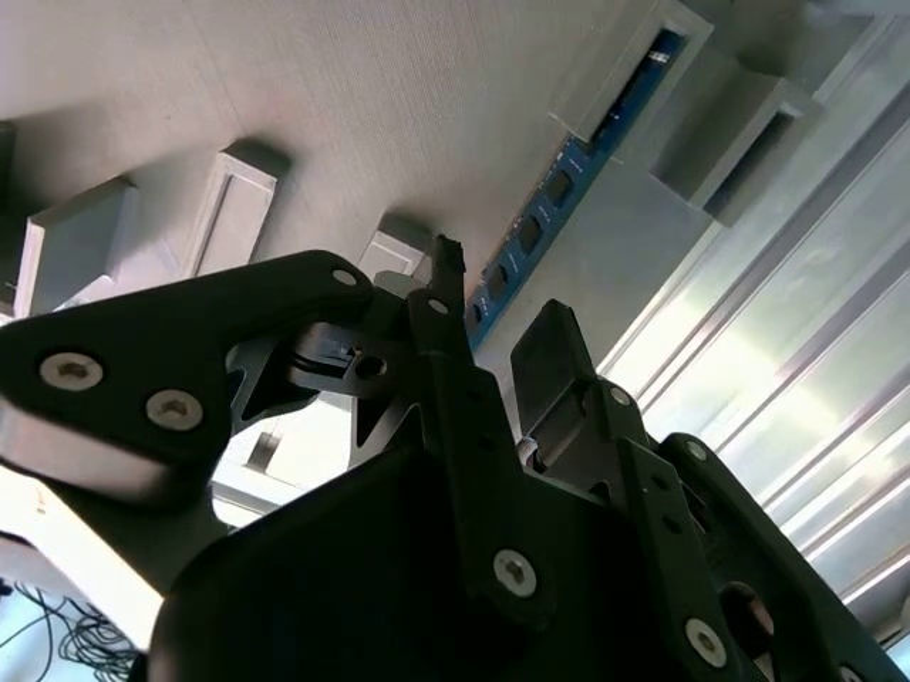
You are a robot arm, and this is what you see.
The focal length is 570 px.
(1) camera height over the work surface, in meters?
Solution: The camera is at 0.165 m.
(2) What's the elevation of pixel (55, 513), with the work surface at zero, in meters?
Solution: Its height is 0.122 m.
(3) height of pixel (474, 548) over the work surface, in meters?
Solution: It's 0.123 m up.
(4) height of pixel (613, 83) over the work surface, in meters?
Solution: It's 0.022 m up.
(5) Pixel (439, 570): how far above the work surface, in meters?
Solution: Its height is 0.122 m.
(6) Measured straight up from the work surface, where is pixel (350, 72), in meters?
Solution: It's 0.000 m up.
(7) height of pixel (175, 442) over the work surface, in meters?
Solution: Its height is 0.116 m.
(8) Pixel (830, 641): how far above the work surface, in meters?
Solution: It's 0.121 m up.
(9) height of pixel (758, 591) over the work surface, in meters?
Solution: Its height is 0.110 m.
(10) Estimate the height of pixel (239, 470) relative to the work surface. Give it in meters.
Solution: It's 0.000 m up.
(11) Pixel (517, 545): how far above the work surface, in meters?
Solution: It's 0.120 m up.
